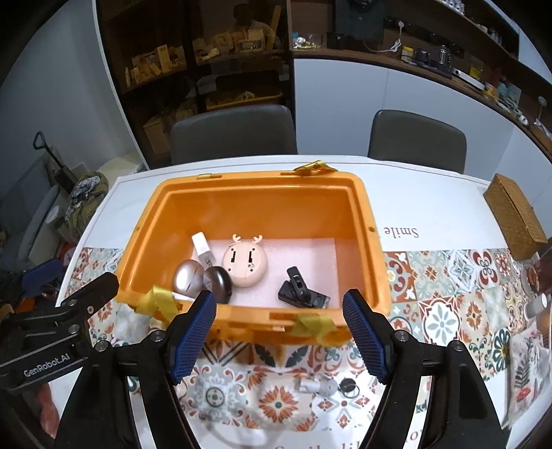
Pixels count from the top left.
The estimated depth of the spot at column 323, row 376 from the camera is 247 mm.
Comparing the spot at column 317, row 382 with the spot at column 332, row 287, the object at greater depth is the spot at column 332, row 287.
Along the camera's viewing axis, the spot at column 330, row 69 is 608 mm out.
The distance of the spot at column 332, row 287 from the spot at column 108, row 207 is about 654 mm.
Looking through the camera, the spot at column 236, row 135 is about 549 mm away.
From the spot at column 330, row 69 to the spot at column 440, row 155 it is 507 mm.
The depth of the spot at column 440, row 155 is 488 mm.
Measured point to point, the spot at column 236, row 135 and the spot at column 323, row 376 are 599 mm apart.
